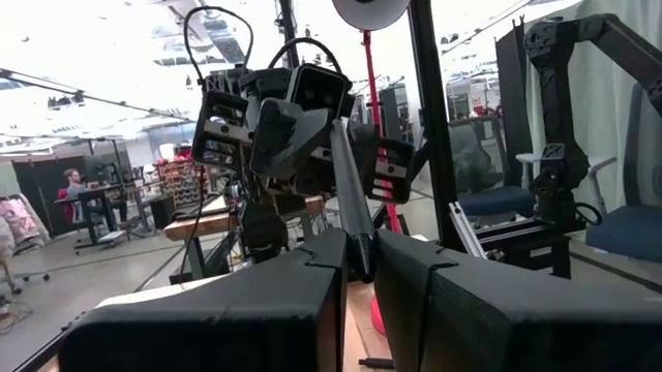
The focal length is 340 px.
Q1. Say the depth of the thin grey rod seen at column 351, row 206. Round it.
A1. 11 centimeters

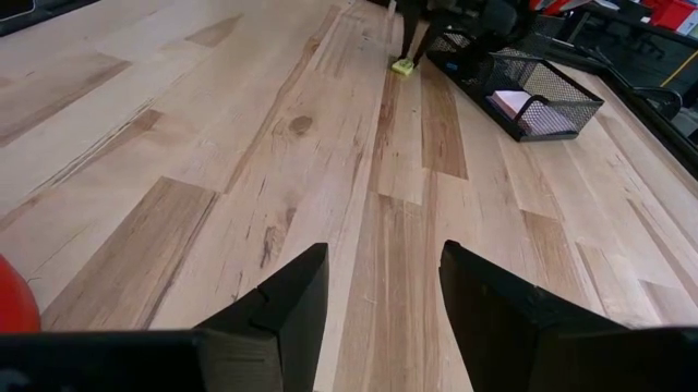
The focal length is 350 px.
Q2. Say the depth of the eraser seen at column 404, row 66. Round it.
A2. 44 centimeters

